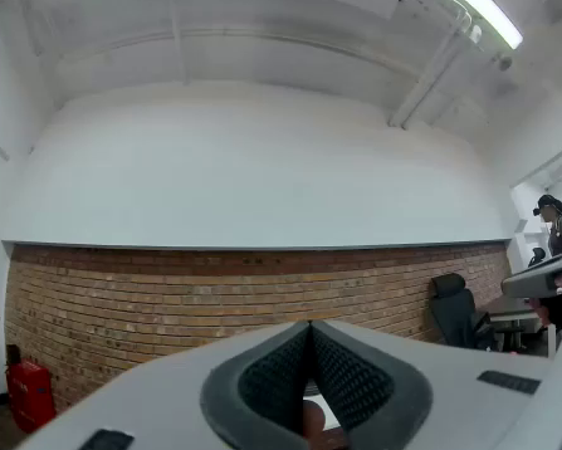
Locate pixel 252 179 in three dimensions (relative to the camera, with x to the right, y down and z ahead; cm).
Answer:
(-19.4, -30.2, 124.6)

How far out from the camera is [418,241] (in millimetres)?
1216

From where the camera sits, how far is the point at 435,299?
108.7 cm

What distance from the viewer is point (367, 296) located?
45.89 inches

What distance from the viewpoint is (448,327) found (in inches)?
37.42

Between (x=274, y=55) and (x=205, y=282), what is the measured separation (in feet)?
6.627

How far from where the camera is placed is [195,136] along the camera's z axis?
1.346m

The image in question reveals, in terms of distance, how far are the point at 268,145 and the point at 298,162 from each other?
0.272 m

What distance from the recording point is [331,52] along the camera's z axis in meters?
1.397

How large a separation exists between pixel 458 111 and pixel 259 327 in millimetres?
3425

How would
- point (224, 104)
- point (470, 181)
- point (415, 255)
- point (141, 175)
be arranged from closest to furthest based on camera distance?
point (141, 175) < point (415, 255) < point (224, 104) < point (470, 181)

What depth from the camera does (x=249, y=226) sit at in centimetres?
111.8

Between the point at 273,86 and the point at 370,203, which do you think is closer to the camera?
the point at 370,203

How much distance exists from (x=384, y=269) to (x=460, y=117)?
2.662 meters

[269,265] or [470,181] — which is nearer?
[269,265]

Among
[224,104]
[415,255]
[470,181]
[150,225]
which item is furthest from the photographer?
[470,181]

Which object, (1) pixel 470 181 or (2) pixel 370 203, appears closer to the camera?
(2) pixel 370 203

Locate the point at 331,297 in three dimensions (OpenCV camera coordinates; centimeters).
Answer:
(31.4, 46.8, 114.2)

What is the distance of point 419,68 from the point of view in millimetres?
1349

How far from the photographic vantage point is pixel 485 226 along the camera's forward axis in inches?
55.68

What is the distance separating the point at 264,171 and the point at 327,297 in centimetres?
93.3

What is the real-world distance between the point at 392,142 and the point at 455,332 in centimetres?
180.8

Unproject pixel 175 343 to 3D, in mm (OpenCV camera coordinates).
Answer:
(-630, 679, 950)
